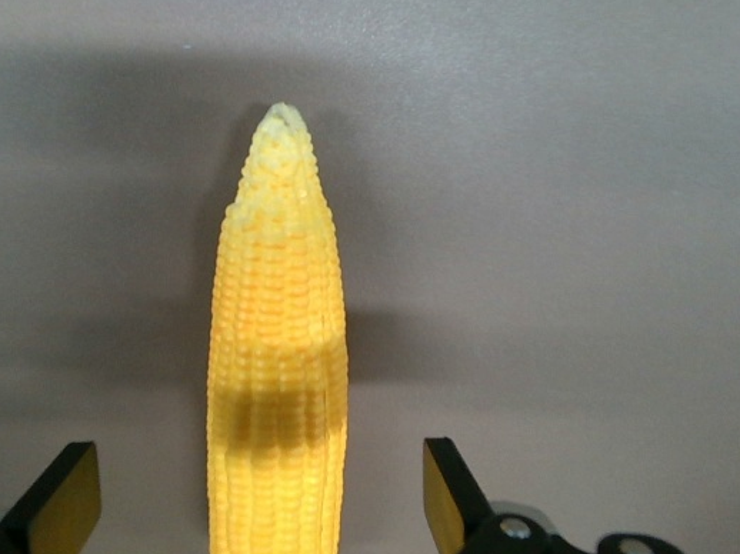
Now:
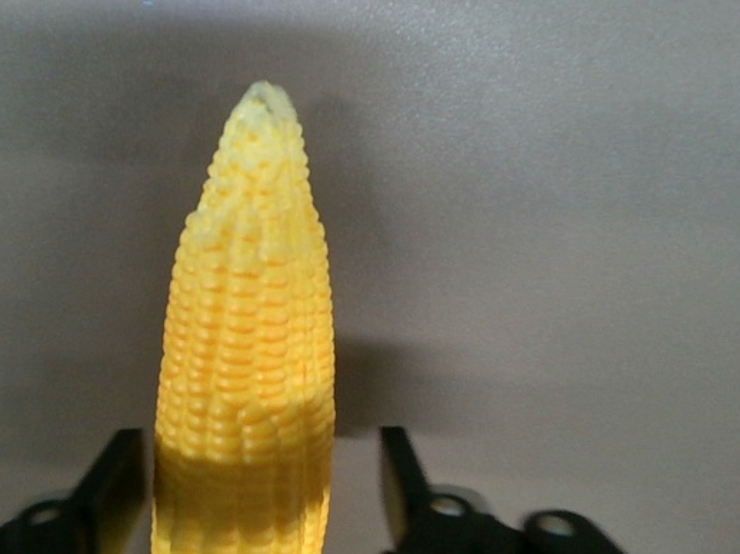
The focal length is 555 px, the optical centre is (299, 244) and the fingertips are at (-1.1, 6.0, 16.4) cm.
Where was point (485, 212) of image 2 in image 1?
[457, 194]
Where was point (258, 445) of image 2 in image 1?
[290, 377]
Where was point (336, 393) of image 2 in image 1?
[348, 342]
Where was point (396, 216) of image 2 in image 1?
[387, 201]
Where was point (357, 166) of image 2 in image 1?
[354, 163]
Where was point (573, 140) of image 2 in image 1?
[523, 134]
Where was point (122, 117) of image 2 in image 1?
[168, 135]
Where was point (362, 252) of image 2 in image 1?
[361, 231]
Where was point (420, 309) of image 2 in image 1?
[411, 275]
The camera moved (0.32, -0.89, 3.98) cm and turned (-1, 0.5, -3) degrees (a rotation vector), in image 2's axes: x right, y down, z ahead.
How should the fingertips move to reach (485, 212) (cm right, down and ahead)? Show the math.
In image 1: (457, 194)
Lens distortion: small
Without the rotation = (457, 194) rotated by (1, -0.5, 3) degrees = (455, 193)
Disparity in x = 455 - 485 = -30 px
Pixels from centre = 455 - 299 = 156 px
Depth = (focal length · move right - pixels from centre · move ahead) / disparity = (555 · 0.32 - 156 · 3.98) / (-30) = (177.6 - 620.88) / (-30) = -443.28 / (-30) = 14.8 cm
Right of the camera = (x - centre x) · depth / focal length = (485 - 299) · 14.8 / 555 = 5.0 cm
Down from the camera = (y - centre y) · depth / focal length = (212 - 244) · 14.8 / 555 = -0.9 cm
From the fingertips = (right, down, depth) - fingertips = (5.0, -0.9, 14.8) - (-1.1, 6.0, 16.4) = (6.1, -6.9, -1.6) cm
Between the fingers? no
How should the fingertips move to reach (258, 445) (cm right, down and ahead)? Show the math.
In image 1: (290, 377)
Lens distortion: small
Without the rotation = (290, 377) rotated by (1, -0.5, 3) degrees = (279, 366)
Disparity in y = 366 - 445 = -79 px
Pixels from centre = 366 - 244 = 122 px
Depth = (focal length · move down - pixels from centre · move ahead) / disparity = (555 · (-0.89) - 122 · 3.98) / (-79) = (-493.95 - 485.56) / (-79) = -979.51 / (-79) = 12.4 cm
Right of the camera = (x - centre x) · depth / focal length = (258 - 299) · 12.4 / 555 = -0.9 cm
Down from the camera = (y - centre y) · depth / focal length = (445 - 244) · 12.4 / 555 = 4.5 cm
From the fingertips = (right, down, depth) - fingertips = (-0.9, 4.5, 12.4) - (-1.1, 6.0, 16.4) = (0.2, -1.5, -4.0) cm
Between the fingers? no
